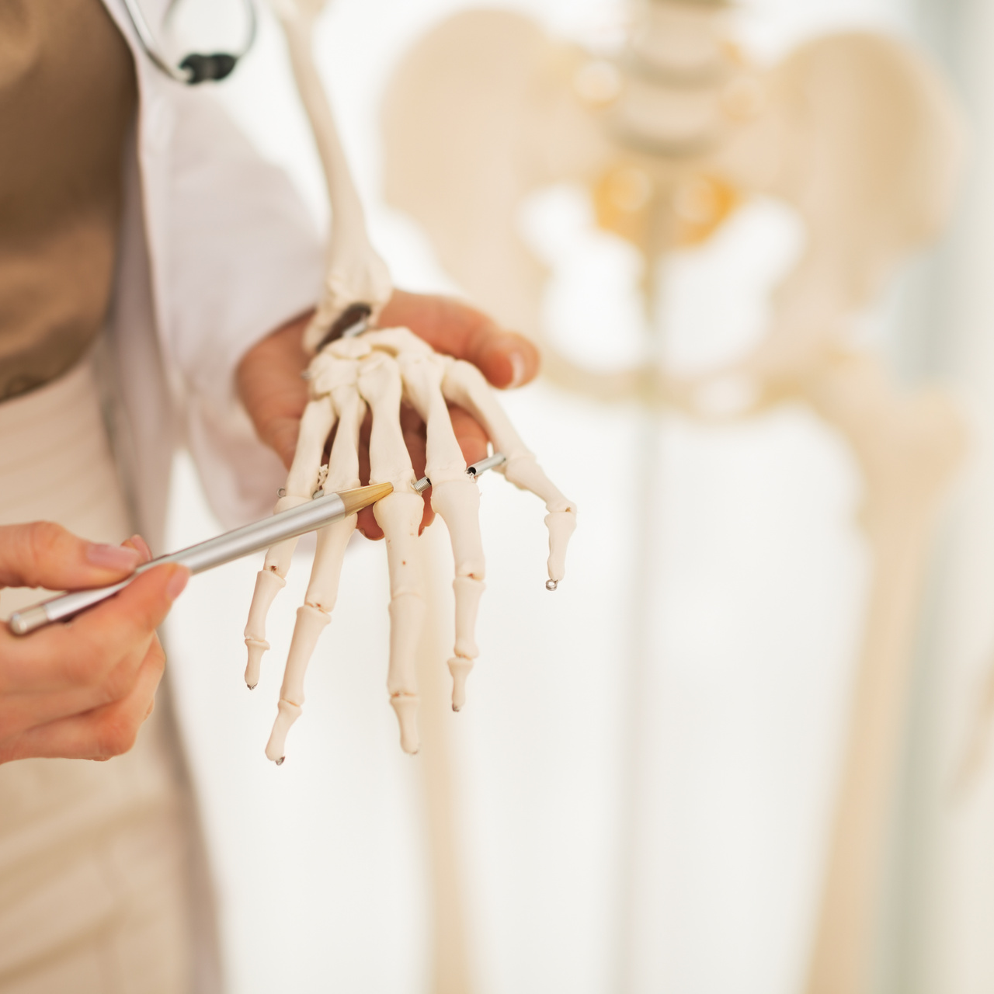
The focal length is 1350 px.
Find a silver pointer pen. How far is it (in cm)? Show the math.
Pixel: (229, 547)
Edge pixels: (10, 623), (497, 453)
Size in pixels = sqrt((497 - 10)**2 + (623 - 453)**2) = 516 px
True size ~ 13.8 cm
Depth = focal length * true size / size in pixels = 1350 * 13.8 / 516 = 36.1 cm
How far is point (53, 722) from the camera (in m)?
0.359
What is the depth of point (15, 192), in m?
0.499
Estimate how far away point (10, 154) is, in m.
0.485
